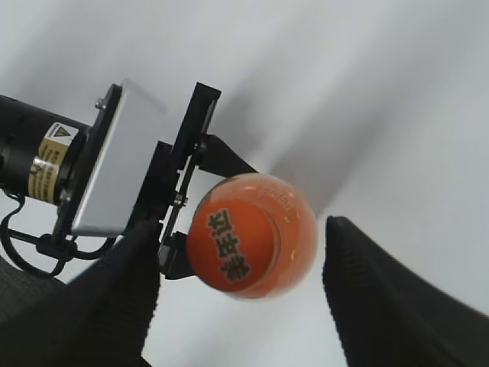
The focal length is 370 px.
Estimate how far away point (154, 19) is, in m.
0.398
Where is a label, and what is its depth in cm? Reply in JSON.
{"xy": [59, 135], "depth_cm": 24.3}
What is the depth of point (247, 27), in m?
0.380
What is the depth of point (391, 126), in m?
0.349
